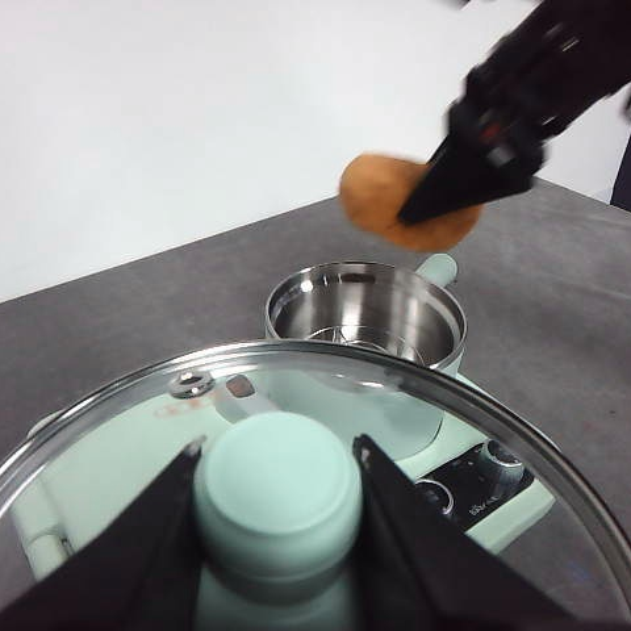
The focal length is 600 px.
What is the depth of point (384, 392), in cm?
18.4
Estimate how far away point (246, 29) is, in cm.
75.1
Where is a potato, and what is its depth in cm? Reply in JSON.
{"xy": [380, 197], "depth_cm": 39.5}
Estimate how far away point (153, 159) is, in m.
0.760
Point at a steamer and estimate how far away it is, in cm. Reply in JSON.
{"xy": [367, 309], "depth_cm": 53.0}
